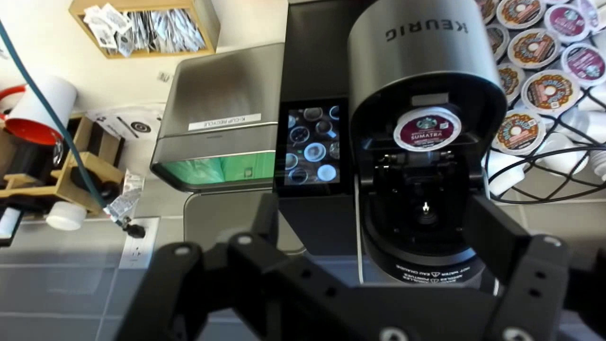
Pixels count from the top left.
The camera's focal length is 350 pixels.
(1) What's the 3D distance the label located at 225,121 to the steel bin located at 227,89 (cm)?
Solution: 6.6 cm.
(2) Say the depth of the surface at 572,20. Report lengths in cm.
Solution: 39.8 cm.
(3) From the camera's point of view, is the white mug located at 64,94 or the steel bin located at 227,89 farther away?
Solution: The white mug.
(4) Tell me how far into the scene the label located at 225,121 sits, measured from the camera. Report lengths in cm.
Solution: 52.9 cm.
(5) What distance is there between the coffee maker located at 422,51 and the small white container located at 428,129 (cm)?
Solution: 6.0 cm.
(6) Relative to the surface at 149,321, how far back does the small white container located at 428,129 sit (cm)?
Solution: 19.0 cm.
